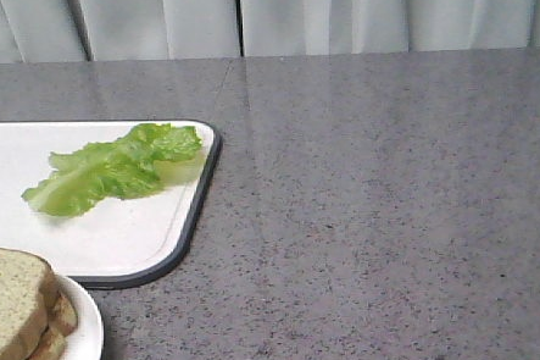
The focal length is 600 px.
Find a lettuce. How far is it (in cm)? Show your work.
Position in the image: (93, 173)
Edge pixels: (23, 200), (200, 140)
Size in pixels = sqrt((200 - 23)^2 + (200 - 140)^2) = 187 px
Physical size: about 15.3 cm
Depth = focal length * physical size / size in pixels = 600 * 15.3 / 187 = 49.1 cm
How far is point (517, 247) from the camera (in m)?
0.42
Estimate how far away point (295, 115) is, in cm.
60.4
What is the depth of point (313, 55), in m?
0.73
